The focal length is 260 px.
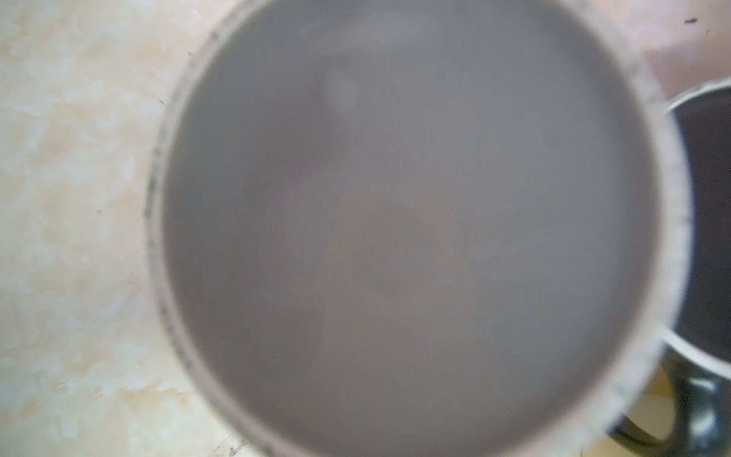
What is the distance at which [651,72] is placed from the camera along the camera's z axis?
0.163 meters

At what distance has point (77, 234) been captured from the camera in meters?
0.197

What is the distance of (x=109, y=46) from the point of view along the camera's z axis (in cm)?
20.0

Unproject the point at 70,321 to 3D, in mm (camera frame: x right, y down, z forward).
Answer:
(-215, 63, 195)

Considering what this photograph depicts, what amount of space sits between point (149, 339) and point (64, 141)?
159 millimetres

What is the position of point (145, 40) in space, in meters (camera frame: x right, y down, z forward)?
(-0.172, -0.138, 0.198)

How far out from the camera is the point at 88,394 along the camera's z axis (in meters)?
0.192

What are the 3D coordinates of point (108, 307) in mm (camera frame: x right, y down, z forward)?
(-186, 53, 192)

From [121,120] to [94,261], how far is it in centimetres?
10.1

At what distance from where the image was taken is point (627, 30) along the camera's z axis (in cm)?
16.5

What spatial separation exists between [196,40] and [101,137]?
0.101 metres

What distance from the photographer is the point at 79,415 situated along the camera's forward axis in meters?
0.192

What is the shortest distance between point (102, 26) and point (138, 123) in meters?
0.084

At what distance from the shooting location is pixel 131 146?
0.641ft

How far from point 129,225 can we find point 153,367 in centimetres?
9.7

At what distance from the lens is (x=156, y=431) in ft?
0.610

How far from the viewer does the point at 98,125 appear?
0.651 feet
